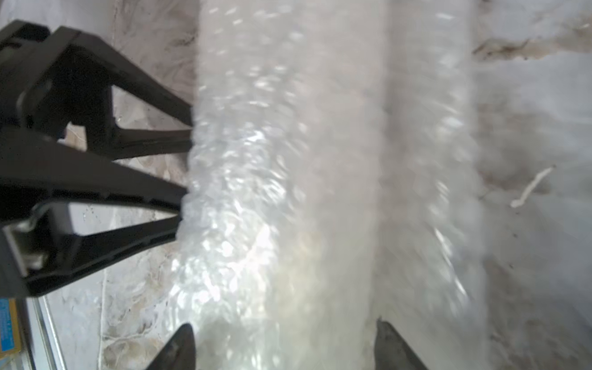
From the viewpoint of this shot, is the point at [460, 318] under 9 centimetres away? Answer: No
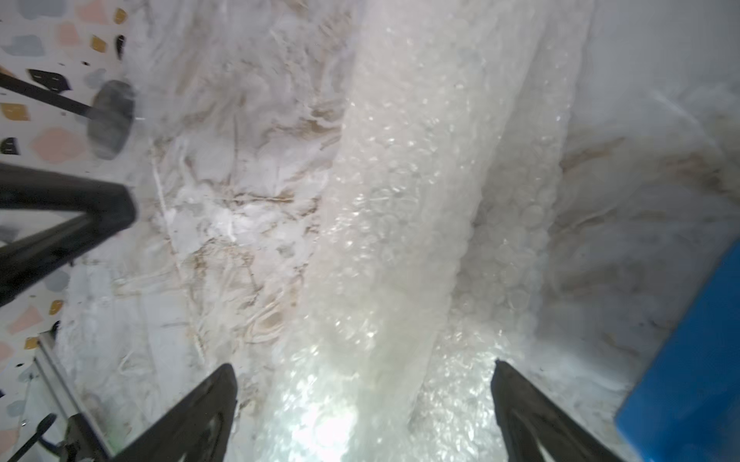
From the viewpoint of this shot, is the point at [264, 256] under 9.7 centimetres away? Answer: No
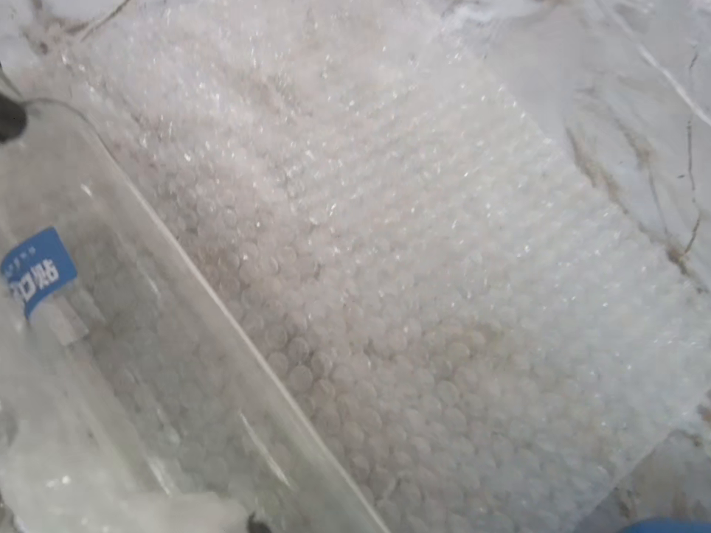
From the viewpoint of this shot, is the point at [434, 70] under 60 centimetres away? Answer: Yes
